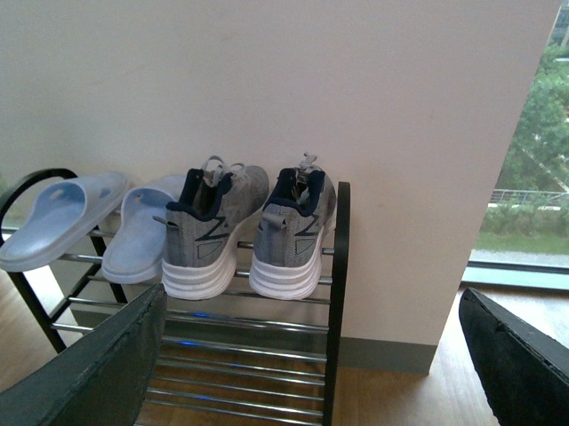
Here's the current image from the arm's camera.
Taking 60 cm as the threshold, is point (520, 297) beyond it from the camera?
yes

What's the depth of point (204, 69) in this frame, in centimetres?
53 cm

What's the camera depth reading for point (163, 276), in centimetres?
45 cm

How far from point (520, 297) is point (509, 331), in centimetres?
126 cm

